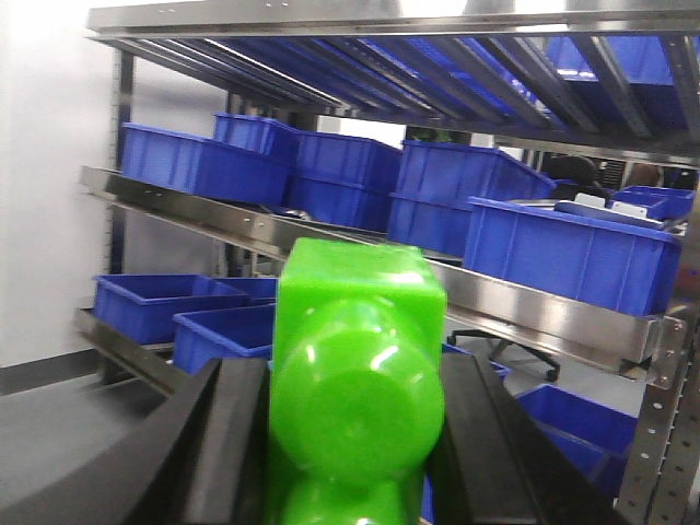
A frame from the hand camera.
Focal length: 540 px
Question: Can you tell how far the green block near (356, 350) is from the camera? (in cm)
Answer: 8.7

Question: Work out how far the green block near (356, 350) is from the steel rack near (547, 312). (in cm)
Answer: 101.0

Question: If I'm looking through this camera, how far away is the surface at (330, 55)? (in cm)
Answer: 147.9

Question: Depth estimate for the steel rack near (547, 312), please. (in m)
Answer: 1.012

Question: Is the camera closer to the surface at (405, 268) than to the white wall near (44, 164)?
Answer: Yes.

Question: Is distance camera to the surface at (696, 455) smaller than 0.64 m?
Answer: No.

